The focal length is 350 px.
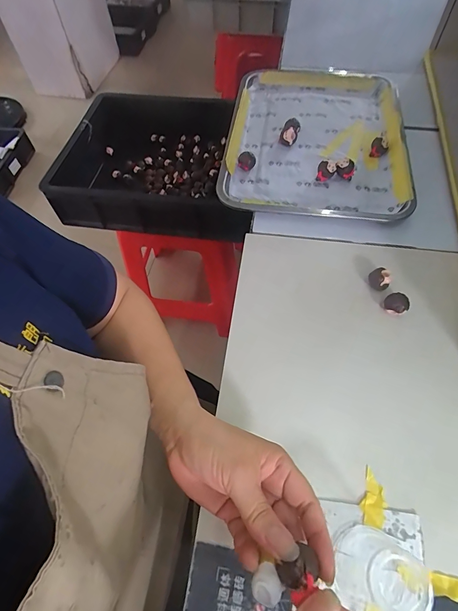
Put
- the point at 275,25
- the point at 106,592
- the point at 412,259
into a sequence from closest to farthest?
the point at 106,592 → the point at 412,259 → the point at 275,25

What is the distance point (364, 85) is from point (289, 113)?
0.578 ft

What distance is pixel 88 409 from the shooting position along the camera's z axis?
23.3 centimetres

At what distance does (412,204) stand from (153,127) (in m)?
0.839

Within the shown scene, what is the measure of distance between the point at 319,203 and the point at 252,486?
1.226 feet

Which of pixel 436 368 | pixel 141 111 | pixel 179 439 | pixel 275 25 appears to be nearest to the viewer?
pixel 179 439

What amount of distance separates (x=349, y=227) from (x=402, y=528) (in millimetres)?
327

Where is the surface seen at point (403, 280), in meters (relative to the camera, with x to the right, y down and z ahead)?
(0.208, -0.030, 0.414)

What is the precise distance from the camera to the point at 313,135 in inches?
22.13

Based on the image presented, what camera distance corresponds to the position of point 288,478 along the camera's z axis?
0.250m

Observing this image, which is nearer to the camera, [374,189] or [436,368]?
[436,368]

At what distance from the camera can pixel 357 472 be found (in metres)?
0.313

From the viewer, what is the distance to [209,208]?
740 mm

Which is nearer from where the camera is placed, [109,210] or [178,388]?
[178,388]

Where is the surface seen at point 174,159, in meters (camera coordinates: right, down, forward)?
(-0.152, -0.407, 0.966)

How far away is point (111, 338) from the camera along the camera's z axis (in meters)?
0.337

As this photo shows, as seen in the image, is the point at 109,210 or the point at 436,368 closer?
the point at 436,368

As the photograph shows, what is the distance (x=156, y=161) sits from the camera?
96.9 cm

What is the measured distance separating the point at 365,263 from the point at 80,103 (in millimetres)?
2253

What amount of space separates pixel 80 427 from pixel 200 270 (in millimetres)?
1206

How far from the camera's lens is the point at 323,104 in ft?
1.952

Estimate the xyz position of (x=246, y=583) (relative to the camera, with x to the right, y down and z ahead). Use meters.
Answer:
(0.014, 0.219, 0.273)

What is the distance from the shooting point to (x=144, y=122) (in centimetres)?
101.8
